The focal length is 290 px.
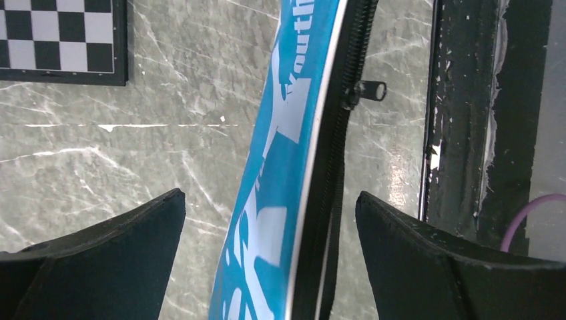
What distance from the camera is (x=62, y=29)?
0.358 m

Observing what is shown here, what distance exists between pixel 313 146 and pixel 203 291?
377mm

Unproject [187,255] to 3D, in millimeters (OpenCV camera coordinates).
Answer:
(-136, 134, 410)

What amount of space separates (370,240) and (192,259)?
1.141 feet

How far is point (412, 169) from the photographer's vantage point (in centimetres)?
36.3

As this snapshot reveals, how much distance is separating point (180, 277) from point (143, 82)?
0.278 metres

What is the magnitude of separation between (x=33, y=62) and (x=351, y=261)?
491mm

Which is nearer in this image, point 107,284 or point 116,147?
point 107,284

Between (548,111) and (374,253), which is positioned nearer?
(374,253)

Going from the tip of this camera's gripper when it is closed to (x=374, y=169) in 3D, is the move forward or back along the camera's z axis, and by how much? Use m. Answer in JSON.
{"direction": "forward", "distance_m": 0.219}

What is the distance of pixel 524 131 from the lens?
0.339 m

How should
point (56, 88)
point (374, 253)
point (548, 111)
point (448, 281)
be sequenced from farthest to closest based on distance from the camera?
point (56, 88), point (548, 111), point (374, 253), point (448, 281)

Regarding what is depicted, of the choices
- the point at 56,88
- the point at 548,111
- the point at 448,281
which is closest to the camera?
the point at 448,281

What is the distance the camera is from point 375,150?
0.364 m

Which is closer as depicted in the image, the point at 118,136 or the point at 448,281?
the point at 448,281

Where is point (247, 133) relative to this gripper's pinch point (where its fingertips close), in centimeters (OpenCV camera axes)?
(-3.9, -5.4, 22.7)

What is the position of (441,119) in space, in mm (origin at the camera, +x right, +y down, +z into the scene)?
(195, -52, 350)

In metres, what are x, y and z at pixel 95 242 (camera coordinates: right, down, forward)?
(-0.052, 0.022, 0.080)

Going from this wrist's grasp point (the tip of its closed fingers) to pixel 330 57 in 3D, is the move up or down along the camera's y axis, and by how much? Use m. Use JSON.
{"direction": "up", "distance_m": 0.059}

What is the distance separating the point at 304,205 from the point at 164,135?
1.048 ft

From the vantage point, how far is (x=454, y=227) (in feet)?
1.203

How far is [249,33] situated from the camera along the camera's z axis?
0.358 m

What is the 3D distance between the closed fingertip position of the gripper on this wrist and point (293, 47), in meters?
0.079

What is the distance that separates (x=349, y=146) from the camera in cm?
36.6

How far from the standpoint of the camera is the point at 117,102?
387 mm

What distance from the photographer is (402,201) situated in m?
0.371

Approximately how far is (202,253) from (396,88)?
33.9 centimetres
